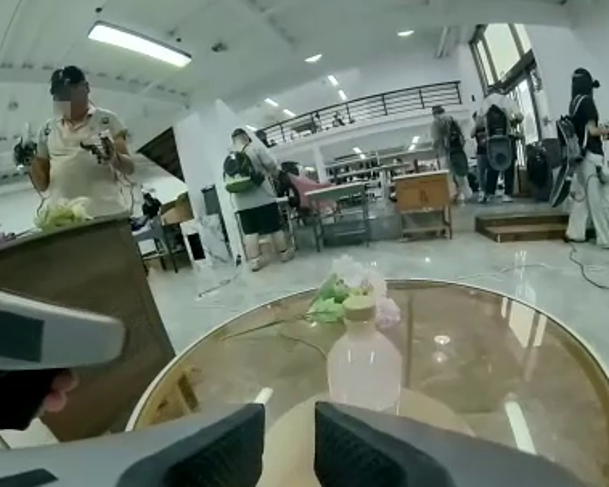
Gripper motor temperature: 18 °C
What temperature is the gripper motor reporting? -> The gripper motor is reporting 18 °C.
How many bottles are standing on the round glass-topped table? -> One bottle
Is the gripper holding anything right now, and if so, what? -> Nothing, its jaws are empty
Which of the spot at column 185, row 172 and the spot at column 363, row 246 is at the greater distance from the camera? -> the spot at column 185, row 172
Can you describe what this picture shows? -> A gripper reaches toward a round table with a bottle and artificial flowers on it, in a bright, white-walled hall where several people wearing backpacks or other gear stand around.
How far is the spot @ column 365, row 356 from where the picture was taken? -> about 0.21m
